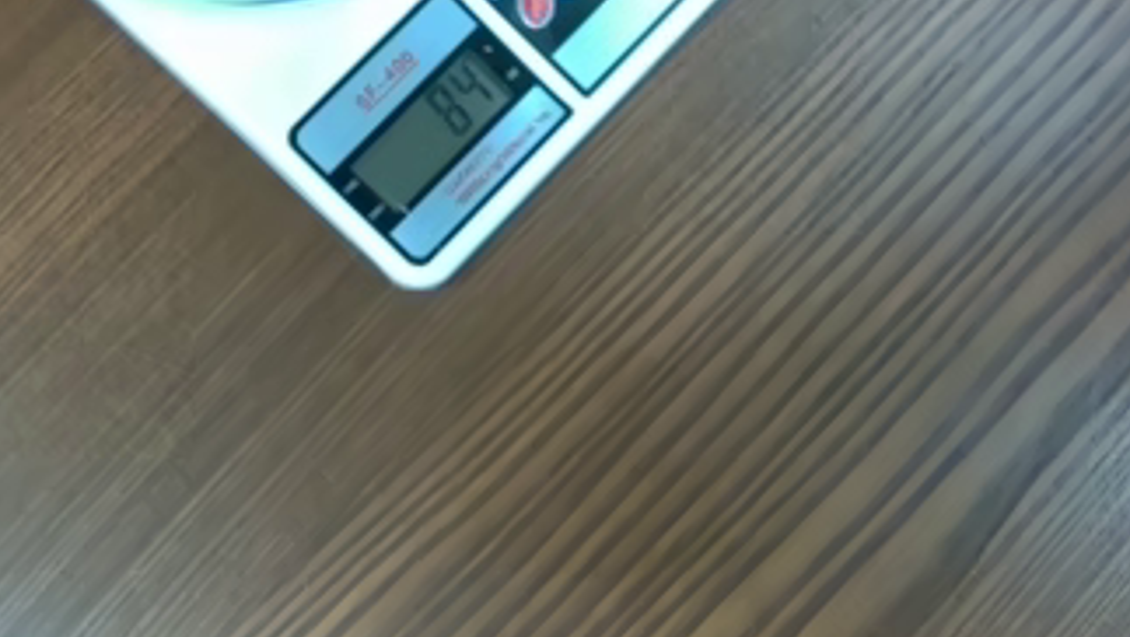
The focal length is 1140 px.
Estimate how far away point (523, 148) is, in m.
0.334
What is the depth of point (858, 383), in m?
0.349
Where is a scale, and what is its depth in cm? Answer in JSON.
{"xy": [414, 47], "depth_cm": 33.1}
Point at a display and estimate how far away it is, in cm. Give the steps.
Location: (463, 103)
Edges: (375, 189), (491, 73)
Span in the image = √((491 − 375)² + (189 − 73)²) = 164 px
Physical span ≈ 5.0 cm
Depth = focal length × physical span ÷ span in the image = 1140 × 5.0 ÷ 164 = 34.8 cm
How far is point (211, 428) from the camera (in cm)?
33.8
